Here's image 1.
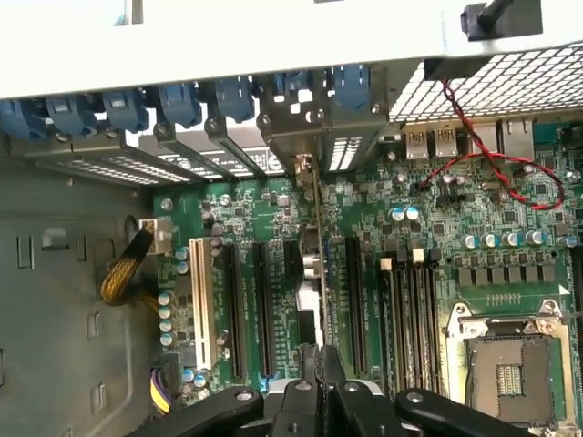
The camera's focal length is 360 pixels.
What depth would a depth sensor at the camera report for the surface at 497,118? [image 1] About 201 millimetres.
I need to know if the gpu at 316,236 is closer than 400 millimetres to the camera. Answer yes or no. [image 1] Yes.
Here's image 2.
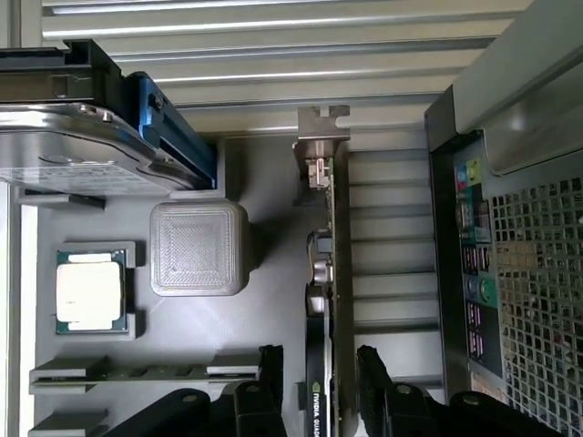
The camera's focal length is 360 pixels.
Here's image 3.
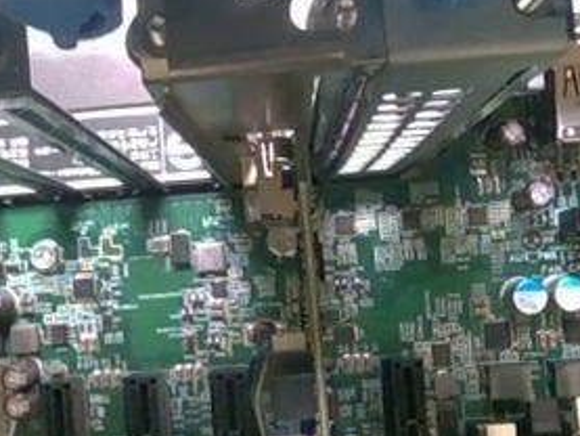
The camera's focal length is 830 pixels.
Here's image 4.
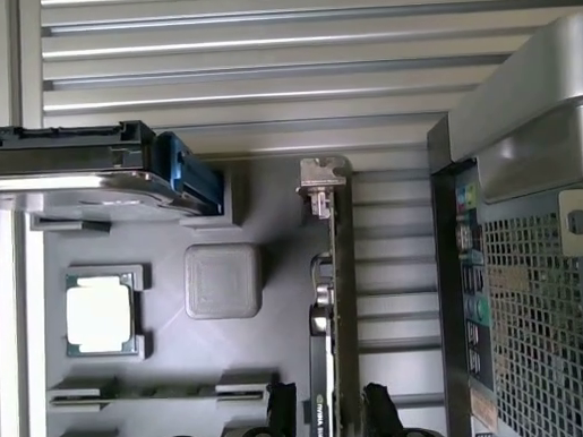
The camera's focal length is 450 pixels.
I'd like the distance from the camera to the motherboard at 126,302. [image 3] About 200 millimetres.
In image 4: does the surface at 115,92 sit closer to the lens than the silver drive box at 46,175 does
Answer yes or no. No.
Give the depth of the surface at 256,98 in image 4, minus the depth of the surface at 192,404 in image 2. 235 millimetres.
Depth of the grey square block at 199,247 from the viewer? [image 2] About 106 millimetres.
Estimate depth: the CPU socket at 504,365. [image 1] About 230 millimetres.
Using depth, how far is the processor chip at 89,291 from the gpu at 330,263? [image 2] About 163 millimetres.
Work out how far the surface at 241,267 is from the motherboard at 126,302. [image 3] About 30 millimetres.
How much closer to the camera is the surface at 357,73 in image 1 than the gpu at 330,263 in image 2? 53 millimetres.
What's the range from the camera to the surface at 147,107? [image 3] About 206 millimetres.
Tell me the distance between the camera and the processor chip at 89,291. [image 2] About 231 millimetres.
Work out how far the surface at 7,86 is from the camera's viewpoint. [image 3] About 94 millimetres.
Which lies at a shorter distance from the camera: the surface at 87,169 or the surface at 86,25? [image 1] The surface at 87,169.
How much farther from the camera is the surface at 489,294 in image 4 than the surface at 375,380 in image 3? 53 millimetres.
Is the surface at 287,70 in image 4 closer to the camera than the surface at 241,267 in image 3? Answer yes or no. No.
